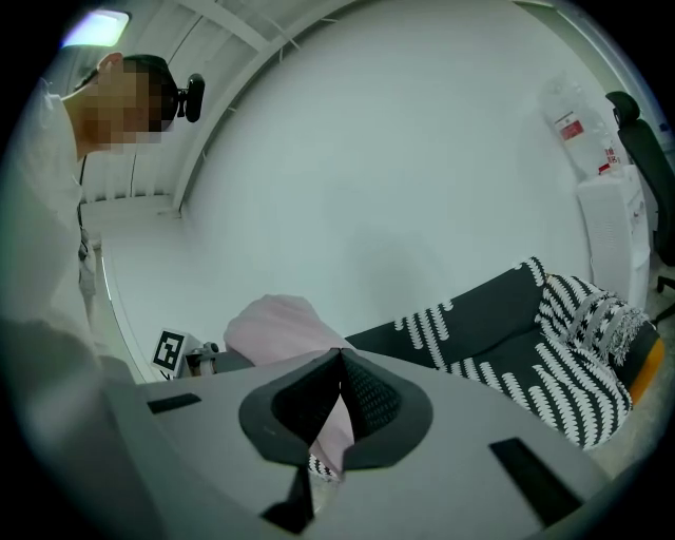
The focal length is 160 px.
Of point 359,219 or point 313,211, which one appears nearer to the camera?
point 359,219

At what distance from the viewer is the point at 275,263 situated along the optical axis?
106.5cm

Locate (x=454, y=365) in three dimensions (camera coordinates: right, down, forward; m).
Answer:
(0.575, 0.482, 0.630)

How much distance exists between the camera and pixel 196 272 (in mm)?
1346

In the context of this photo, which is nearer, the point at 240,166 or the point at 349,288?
the point at 349,288

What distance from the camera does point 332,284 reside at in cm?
93.0

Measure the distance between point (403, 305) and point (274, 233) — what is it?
916 mm

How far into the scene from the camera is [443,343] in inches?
26.07

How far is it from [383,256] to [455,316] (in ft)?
1.503

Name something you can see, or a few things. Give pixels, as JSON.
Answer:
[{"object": "cloth", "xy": [275, 322]}]

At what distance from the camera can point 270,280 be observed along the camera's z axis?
111.9 cm

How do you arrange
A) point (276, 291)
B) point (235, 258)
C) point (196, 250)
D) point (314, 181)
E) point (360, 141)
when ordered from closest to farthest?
1. point (360, 141)
2. point (314, 181)
3. point (276, 291)
4. point (235, 258)
5. point (196, 250)

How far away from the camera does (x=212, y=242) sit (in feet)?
4.474

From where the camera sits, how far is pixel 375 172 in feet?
2.326

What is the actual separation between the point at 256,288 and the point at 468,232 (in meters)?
1.431

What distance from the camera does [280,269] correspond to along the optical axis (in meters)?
1.062

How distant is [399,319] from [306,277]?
0.602 m

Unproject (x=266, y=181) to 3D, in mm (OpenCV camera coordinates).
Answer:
(-513, -615, 976)
